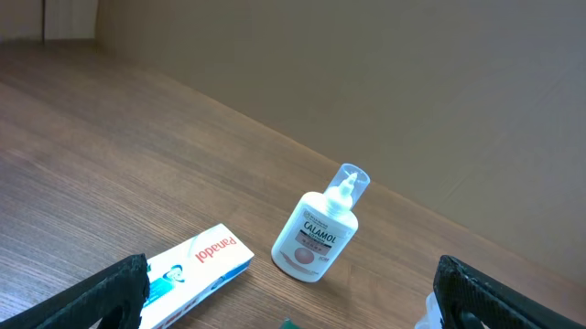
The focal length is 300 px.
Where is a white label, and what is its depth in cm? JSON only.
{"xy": [316, 238], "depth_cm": 29.1}
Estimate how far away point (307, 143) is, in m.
0.632
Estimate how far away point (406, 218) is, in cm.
55.4
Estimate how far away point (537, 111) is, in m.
0.511
